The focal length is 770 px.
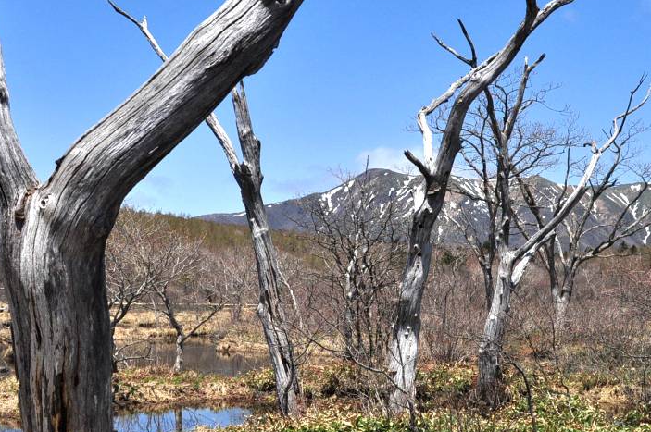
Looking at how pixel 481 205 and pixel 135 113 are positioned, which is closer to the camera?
pixel 135 113

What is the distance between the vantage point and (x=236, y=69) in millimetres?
2571

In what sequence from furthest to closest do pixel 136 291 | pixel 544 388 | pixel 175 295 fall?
pixel 175 295 > pixel 136 291 > pixel 544 388

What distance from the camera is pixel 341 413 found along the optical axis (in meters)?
12.2

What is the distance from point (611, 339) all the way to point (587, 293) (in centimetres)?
1350

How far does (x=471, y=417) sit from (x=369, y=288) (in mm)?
2899

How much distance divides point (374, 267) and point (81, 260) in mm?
10530

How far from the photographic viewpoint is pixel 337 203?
716 inches

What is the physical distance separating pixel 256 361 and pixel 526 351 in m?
9.96

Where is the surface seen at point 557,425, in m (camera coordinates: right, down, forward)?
(3.25, 2.94, 10.43)

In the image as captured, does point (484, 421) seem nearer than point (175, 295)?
Yes

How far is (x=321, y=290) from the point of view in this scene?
66.6ft

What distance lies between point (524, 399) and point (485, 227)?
1278 centimetres

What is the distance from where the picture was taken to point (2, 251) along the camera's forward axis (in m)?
2.54

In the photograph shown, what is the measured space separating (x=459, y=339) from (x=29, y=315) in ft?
56.2

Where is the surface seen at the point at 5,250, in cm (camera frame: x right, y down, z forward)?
(-99, 11, 253)

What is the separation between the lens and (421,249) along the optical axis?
426 inches

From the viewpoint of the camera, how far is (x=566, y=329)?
2013cm

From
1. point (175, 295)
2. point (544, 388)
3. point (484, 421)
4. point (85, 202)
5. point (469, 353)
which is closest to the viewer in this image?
point (85, 202)

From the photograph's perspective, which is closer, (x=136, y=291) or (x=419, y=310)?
(x=419, y=310)

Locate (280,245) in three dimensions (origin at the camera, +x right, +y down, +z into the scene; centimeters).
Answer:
(-364, 246, 6415)

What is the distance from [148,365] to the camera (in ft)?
72.8

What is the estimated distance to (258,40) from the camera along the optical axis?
2555 mm
